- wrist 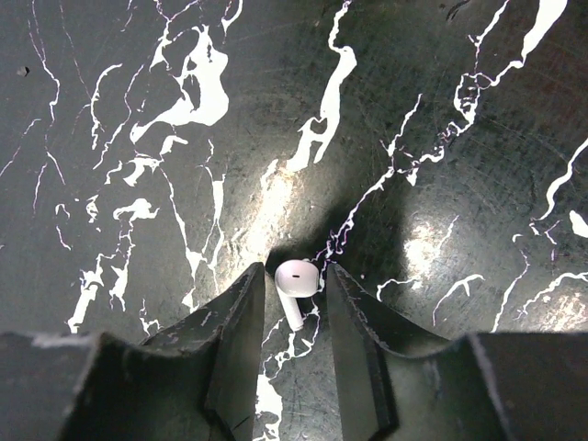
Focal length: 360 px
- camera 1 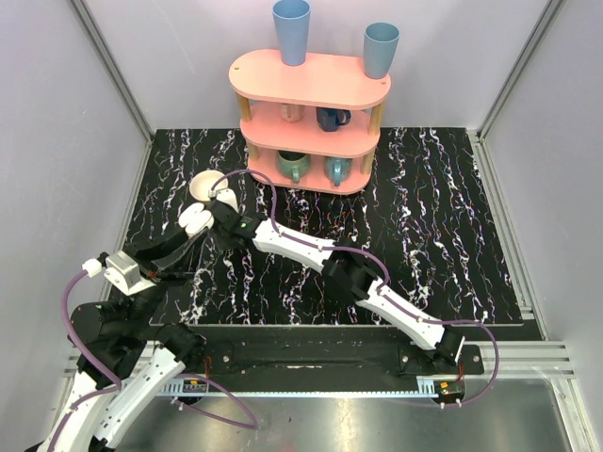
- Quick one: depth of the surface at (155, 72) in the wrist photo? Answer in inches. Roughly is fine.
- 6 inches
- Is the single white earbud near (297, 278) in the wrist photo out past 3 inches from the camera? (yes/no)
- Yes
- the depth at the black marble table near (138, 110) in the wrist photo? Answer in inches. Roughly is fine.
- 6 inches
